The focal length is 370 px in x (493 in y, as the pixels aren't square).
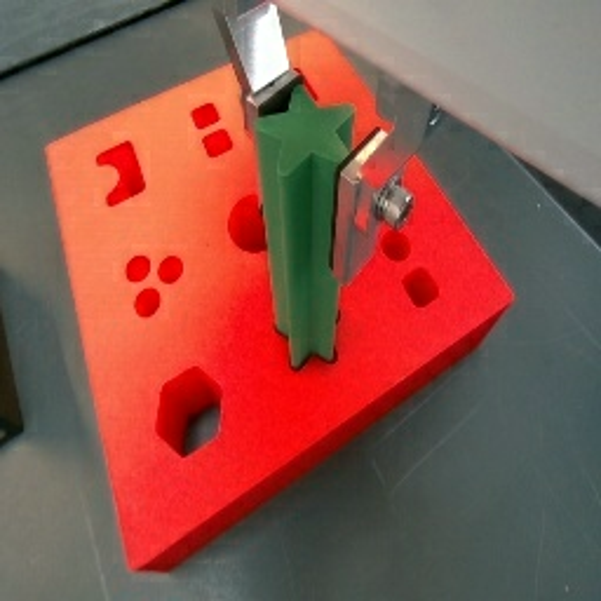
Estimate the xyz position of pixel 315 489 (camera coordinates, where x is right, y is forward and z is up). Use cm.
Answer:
(1.3, 22.0, -8.5)

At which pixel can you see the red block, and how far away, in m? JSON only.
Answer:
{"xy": [282, 423], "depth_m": 0.185}

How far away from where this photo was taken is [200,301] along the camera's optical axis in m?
0.211

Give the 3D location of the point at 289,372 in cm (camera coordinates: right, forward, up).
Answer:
(-0.2, 19.5, -2.9)

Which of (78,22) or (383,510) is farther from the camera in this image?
(78,22)

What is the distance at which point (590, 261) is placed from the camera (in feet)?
0.920

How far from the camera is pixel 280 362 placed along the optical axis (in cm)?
19.7

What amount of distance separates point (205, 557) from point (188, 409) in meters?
0.063

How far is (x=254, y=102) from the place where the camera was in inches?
5.09

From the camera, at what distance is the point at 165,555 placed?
0.170 meters

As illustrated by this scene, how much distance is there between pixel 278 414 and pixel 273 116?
0.360ft

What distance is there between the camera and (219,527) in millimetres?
195

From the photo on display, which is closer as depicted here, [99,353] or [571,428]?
[99,353]

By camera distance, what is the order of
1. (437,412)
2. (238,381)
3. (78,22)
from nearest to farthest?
(238,381) → (437,412) → (78,22)

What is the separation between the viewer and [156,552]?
0.163 meters

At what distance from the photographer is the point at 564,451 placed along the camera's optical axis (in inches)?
8.98

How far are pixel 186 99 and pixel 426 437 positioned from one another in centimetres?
24.6
